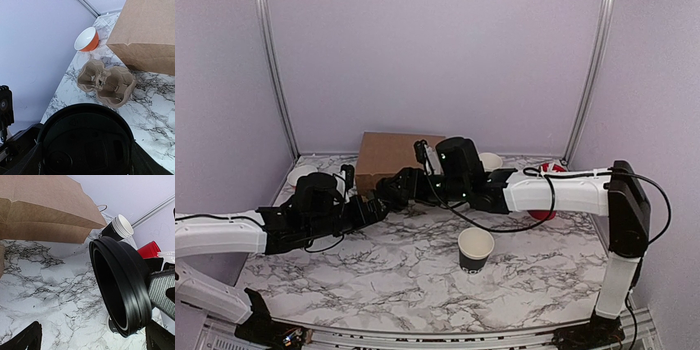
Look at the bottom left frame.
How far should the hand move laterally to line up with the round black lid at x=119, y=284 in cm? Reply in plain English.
1.4 cm to the right to line up with the round black lid at x=119, y=284.
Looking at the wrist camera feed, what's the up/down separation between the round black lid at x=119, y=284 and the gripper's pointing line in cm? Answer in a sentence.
Offset is 4.9 cm up.
